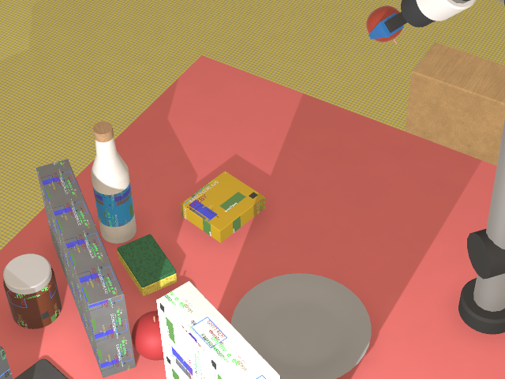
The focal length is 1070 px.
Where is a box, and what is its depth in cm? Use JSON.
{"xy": [87, 268], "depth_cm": 151.9}
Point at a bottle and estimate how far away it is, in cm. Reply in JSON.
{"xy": [112, 188], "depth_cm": 169.4}
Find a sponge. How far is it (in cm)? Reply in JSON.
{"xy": [147, 264], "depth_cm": 171.3}
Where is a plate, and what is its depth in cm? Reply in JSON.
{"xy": [304, 325], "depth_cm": 165.2}
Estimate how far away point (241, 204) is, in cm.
180.2
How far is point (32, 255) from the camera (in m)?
1.637
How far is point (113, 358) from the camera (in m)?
1.571
